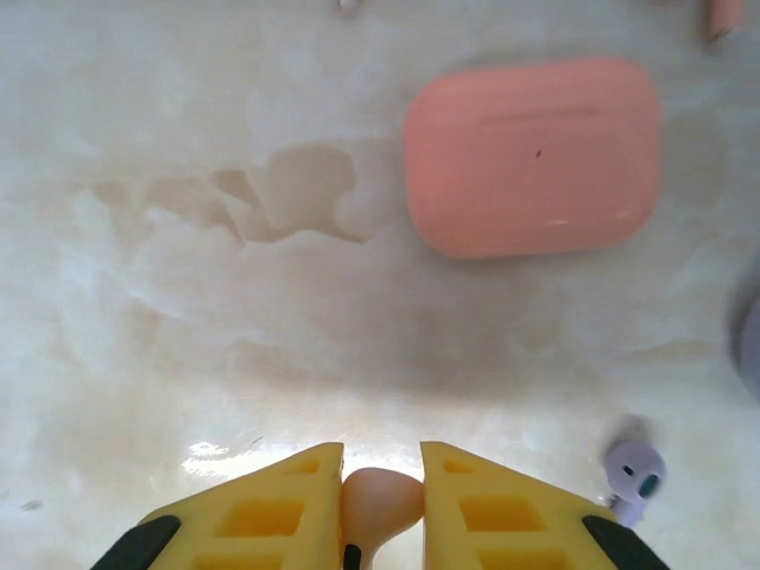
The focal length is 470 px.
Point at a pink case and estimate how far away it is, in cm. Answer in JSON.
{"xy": [534, 159], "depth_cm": 10.5}
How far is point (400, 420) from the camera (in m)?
0.13
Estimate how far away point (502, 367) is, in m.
0.13
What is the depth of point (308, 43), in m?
0.12
